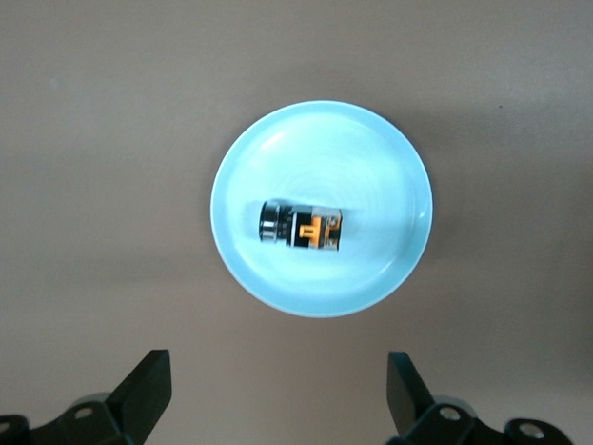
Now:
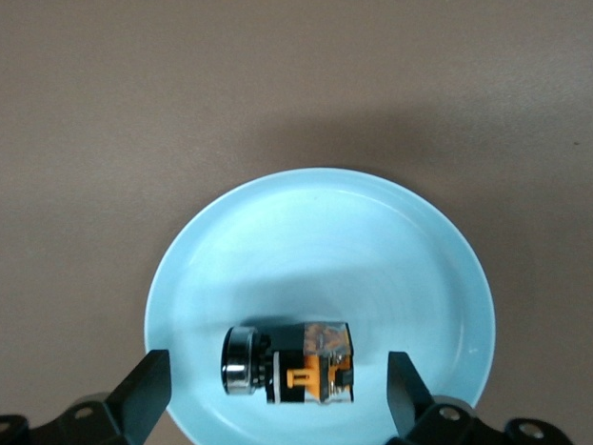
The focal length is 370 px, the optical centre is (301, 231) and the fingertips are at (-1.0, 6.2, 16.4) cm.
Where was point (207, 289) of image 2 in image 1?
[250, 180]
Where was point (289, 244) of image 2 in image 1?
[306, 152]
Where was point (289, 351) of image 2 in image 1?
[303, 214]
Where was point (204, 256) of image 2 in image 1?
[251, 157]
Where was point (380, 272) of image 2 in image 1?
[362, 174]
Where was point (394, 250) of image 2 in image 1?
[373, 160]
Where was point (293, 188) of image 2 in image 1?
[310, 115]
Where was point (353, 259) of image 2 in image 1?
[346, 165]
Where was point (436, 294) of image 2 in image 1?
[397, 191]
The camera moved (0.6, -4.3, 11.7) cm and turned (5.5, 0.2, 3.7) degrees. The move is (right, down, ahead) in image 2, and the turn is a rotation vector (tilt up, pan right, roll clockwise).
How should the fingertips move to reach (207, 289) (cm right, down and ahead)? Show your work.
In image 1: (250, 180)
Lens distortion: small
With the camera's turn undone = (250, 180) rotated by (-5.5, -0.2, -3.7) degrees = (247, 219)
Shift in y = 219 − 289 = -70 px
Pixels from centre = 219 − 231 = -12 px
Depth = (focal length × move down − pixels from centre × move ahead) ÷ shift = (370 × (-4.3) − (-12) × 11.7) ÷ (-70) = (-1591 − (-140.4)) ÷ (-70) = -1450.6 ÷ (-70) = 20.7 cm
Right of the camera = (x − centre x) × depth ÷ focal length = (207 − 301) × 20.7 ÷ 370 = -5.3 cm
Down from the camera = (y − centre y) × depth ÷ focal length = (289 − 231) × 20.7 ÷ 370 = 3.2 cm
From the fingertips = (right, down, depth) − fingertips = (-5.3, 3.2, 20.7) − (-1.0, 6.2, 16.4) = (-4.3, -3.0, 4.3) cm
Would the fingertips close on that exact spot? no
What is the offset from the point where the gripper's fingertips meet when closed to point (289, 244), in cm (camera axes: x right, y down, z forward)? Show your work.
In image 1: (306, 152)
Lens distortion: small
With the camera's turn undone = (306, 152) rotated by (-5.5, -0.2, -3.7) degrees = (301, 188)
Shift in y = 188 − 244 = -56 px
Pixels from centre = 188 − 231 = -43 px
Depth = (focal length × move down − pixels from centre × move ahead) ÷ shift = (370 × (-4.3) − (-43) × 11.7) ÷ (-56) = (-1591 − (-503.1)) ÷ (-56) = -1087.9 ÷ (-56) = 19.4 cm
Right of the camera = (x − centre x) × depth ÷ focal length = (289 − 301) × 19.4 ÷ 370 = -0.6 cm
Down from the camera = (y − centre y) × depth ÷ focal length = (244 − 231) × 19.4 ÷ 370 = 0.7 cm
From the fingertips = (right, down, depth) − fingertips = (-0.6, 0.7, 19.4) − (-1.0, 6.2, 16.4) = (0.4, -5.5, 3.0) cm
Would the fingertips close on that exact spot? no
